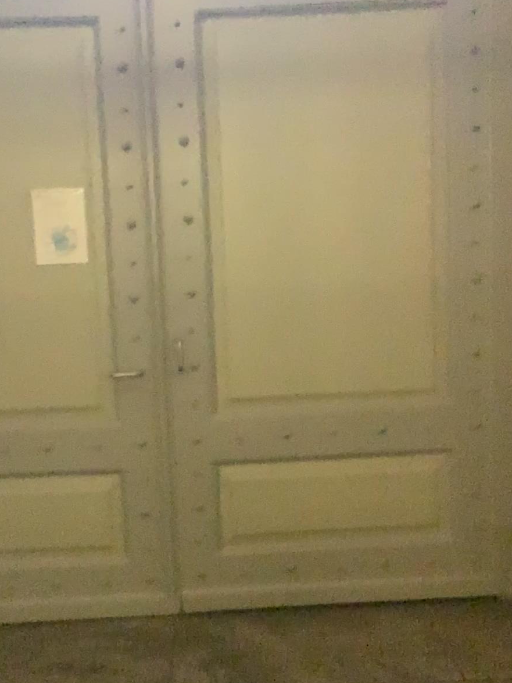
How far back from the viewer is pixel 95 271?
12.6 ft

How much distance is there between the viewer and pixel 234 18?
378 centimetres

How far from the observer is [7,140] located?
378cm

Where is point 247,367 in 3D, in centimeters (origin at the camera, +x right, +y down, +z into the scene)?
(-4, 11, 392)

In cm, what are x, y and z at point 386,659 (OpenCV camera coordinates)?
(48, 117, 341)

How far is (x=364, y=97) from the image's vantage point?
385 cm

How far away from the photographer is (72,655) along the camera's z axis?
3.52 metres

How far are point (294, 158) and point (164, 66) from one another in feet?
2.09

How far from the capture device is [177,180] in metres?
3.82

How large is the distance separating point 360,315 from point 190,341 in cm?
72

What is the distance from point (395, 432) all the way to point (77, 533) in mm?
1418

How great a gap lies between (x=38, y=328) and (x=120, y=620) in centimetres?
127

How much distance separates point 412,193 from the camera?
389 cm

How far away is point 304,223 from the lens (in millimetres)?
3876

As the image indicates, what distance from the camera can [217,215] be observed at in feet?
12.6

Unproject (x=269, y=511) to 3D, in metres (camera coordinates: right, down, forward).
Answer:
(0.06, 0.72, 3.97)
